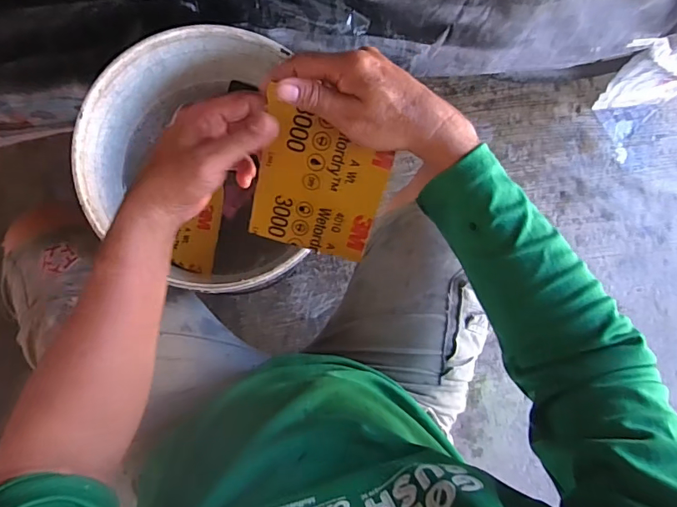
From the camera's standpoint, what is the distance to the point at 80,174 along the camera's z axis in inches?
20.28

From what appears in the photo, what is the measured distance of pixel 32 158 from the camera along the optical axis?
0.822 meters

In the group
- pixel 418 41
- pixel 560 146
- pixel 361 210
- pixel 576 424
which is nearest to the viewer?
pixel 576 424

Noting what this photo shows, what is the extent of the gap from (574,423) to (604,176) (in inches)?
31.03

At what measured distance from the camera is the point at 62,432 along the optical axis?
13.82 inches

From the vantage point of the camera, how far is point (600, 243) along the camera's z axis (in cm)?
94.4

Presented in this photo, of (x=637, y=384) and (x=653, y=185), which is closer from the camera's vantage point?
(x=637, y=384)

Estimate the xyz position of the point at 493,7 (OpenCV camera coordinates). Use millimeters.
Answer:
(175, -276, 524)

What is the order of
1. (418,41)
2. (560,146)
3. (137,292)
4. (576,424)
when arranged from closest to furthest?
(576,424) < (137,292) < (418,41) < (560,146)

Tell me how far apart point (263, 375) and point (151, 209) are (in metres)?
0.225

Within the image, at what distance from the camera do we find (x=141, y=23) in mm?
536

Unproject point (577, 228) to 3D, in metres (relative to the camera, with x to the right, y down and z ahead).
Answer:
(0.480, -0.051, 0.936)

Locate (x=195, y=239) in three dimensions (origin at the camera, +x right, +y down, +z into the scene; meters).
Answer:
(-0.199, -0.019, 0.648)

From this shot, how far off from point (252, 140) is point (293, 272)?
1.664 feet

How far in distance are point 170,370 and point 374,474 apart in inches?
11.24

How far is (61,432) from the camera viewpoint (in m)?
0.350

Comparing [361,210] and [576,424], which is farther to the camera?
[361,210]

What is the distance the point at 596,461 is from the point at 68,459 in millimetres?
366

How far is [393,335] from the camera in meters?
0.566

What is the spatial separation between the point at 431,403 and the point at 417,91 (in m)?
0.359

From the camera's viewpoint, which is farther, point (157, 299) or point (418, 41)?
point (418, 41)

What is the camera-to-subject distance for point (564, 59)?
66.2 centimetres

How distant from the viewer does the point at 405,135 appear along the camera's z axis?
1.182ft
